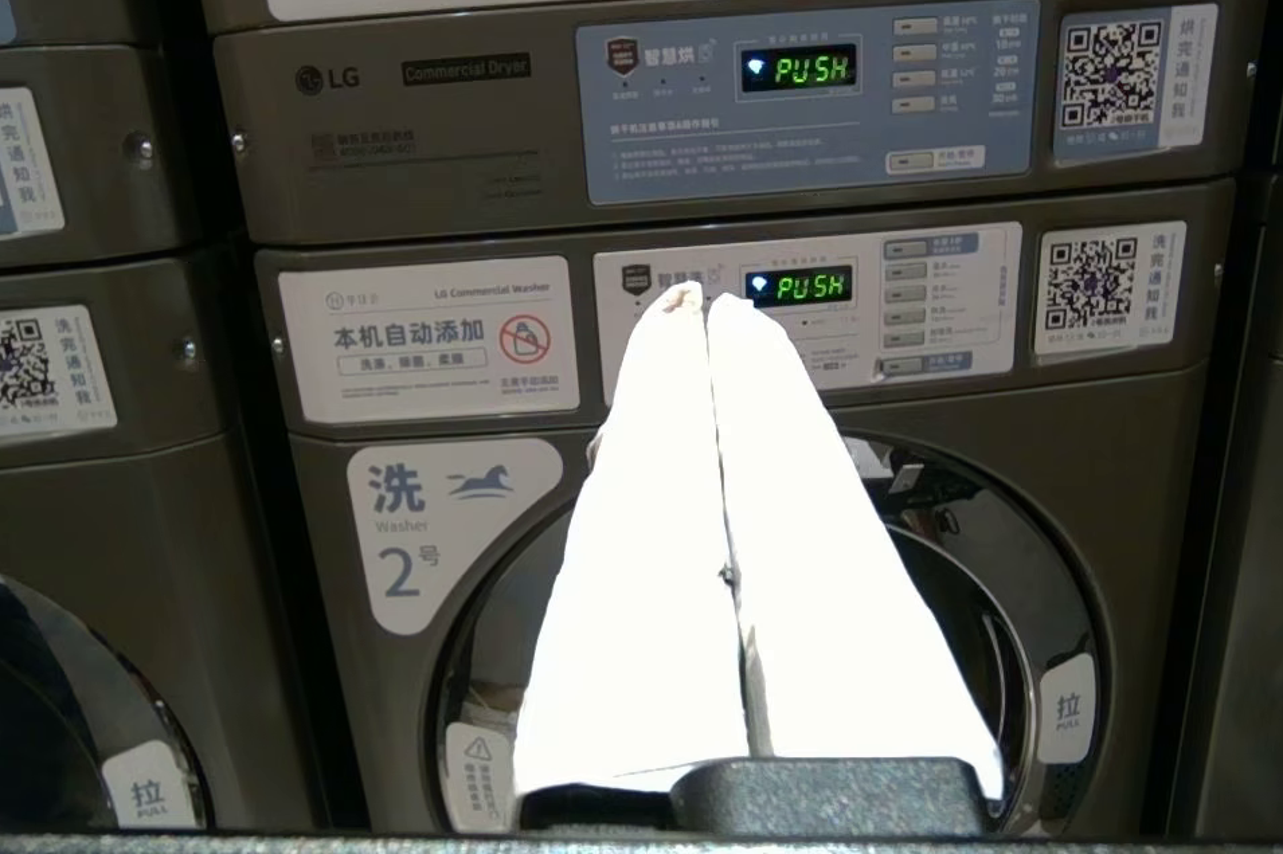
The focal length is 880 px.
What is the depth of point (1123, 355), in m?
0.606
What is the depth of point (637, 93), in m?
0.520
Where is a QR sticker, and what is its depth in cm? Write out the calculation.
Location: (23, 361)
Opposite edges: (19, 310), (29, 433)
Apparent size = √((29 − 19)² + (433 − 310)²) = 123 px
Physical size ≈ 8.4 cm
Distance = focal length × physical size / apparent size = 880 × 8.4 / 123 = 60.1 cm
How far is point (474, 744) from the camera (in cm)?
67.1
